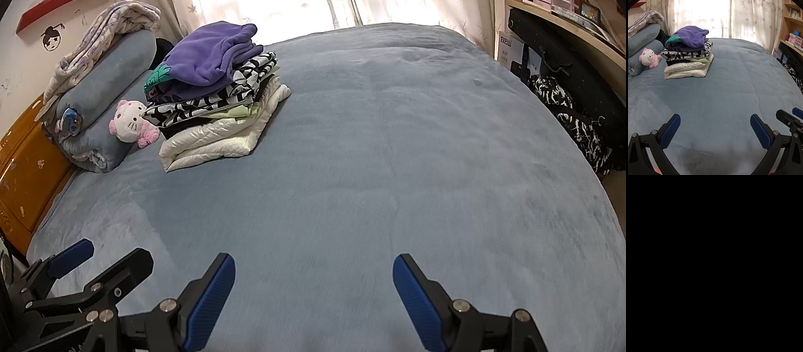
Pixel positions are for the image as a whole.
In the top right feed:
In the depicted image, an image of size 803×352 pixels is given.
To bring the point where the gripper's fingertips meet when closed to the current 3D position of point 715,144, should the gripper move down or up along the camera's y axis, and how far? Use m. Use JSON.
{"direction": "down", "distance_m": 0.150}

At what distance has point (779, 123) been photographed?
0.271 metres

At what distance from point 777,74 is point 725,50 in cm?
51.3

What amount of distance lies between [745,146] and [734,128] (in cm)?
8.4

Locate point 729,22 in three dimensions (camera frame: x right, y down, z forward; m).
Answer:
(0.223, -1.009, 0.975)

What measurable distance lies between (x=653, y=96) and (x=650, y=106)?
63mm

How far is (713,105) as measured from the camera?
0.348 metres

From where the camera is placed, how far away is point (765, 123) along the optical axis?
0.283 m

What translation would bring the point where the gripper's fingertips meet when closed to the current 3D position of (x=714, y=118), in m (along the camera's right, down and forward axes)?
(-0.003, 0.079, 0.177)

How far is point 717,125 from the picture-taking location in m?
0.283

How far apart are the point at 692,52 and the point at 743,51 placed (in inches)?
22.10

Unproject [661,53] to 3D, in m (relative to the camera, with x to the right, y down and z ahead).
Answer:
(-0.303, -0.199, 0.371)

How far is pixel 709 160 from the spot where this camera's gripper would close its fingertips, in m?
0.202

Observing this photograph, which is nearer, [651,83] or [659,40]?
[651,83]

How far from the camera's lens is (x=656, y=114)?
286 millimetres

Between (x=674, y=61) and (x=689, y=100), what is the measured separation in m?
0.253

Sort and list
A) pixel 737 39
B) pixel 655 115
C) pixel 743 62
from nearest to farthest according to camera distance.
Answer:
pixel 655 115 → pixel 743 62 → pixel 737 39

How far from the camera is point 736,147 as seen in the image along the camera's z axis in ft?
0.728

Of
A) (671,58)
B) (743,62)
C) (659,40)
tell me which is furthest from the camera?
(659,40)

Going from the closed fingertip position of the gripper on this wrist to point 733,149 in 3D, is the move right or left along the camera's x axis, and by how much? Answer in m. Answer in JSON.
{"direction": "right", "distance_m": 0.064}

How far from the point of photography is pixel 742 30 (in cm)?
105.4

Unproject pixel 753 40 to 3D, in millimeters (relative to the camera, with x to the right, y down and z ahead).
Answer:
(653, -814, 1160)

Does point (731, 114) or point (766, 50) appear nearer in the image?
point (731, 114)

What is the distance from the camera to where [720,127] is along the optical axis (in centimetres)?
27.8

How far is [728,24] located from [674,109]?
132.9cm

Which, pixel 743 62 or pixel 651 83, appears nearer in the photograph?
pixel 651 83

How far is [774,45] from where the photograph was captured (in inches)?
40.33
